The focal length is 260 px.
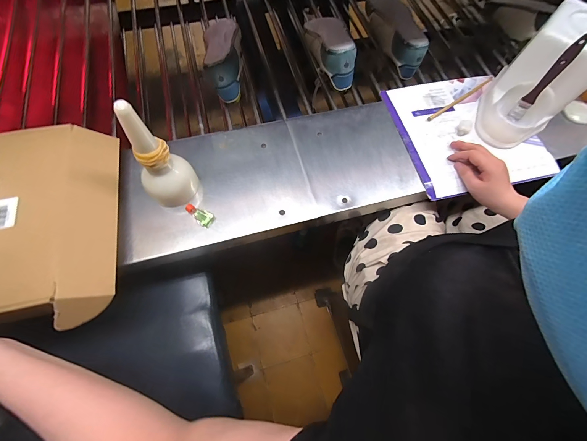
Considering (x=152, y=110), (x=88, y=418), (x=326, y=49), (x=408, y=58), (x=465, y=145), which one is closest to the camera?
(x=88, y=418)

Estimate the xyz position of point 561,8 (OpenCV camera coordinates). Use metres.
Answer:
(0.519, -0.410, 0.512)

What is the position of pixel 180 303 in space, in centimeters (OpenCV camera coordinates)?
(-23.8, 17.5, 55.7)

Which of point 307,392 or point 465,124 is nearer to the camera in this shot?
point 465,124

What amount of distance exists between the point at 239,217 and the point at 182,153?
17.5 cm

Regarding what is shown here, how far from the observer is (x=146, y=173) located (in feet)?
1.45

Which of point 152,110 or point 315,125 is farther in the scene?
point 152,110

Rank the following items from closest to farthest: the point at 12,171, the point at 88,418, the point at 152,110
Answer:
1. the point at 88,418
2. the point at 12,171
3. the point at 152,110

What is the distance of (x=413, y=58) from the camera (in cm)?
65.7

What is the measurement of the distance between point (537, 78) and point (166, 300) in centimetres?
84.9

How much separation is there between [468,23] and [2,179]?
1.25m

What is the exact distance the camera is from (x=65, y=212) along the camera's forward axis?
16.27 inches

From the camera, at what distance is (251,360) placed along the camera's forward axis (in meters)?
1.02

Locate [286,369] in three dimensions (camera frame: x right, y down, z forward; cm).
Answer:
(-2.6, 57.0, 101.4)

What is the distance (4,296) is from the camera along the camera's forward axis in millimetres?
344

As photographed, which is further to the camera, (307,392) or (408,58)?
(307,392)

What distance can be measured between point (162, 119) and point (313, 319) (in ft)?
3.79

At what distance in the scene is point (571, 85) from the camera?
0.48m

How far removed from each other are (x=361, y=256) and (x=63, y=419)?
46.9cm

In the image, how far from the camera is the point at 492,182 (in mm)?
479

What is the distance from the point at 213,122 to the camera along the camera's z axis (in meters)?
1.53

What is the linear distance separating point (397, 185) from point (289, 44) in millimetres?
921

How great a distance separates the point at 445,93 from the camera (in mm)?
622
